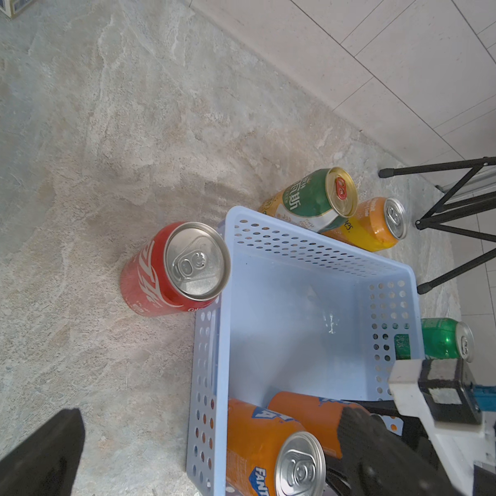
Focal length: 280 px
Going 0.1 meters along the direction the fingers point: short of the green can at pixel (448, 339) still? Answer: Yes
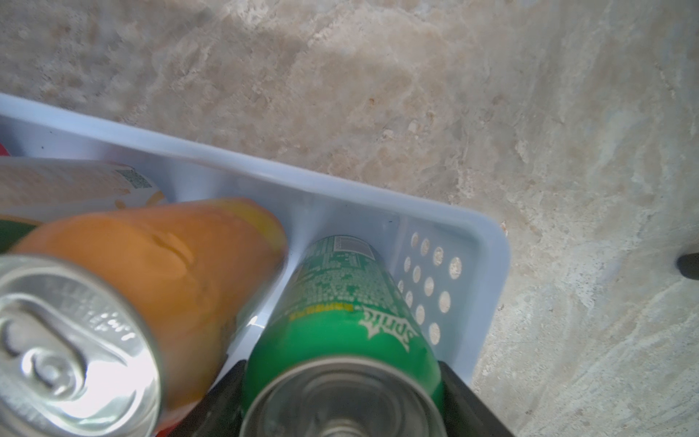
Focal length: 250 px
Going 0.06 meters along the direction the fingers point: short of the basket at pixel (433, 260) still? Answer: No
